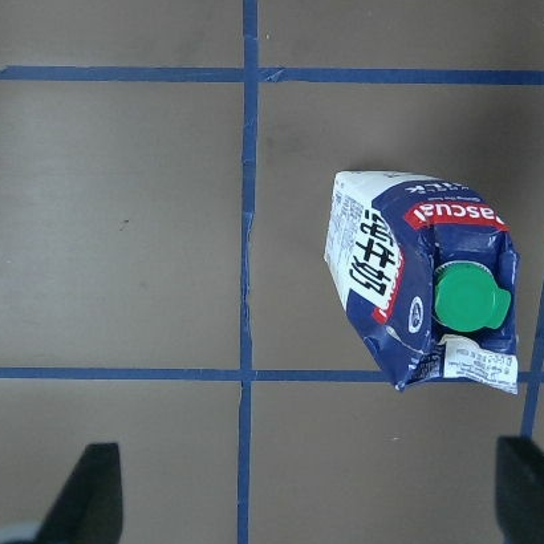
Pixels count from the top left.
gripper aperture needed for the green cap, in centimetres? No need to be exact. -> 3 cm
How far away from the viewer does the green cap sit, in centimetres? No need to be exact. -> 29 cm
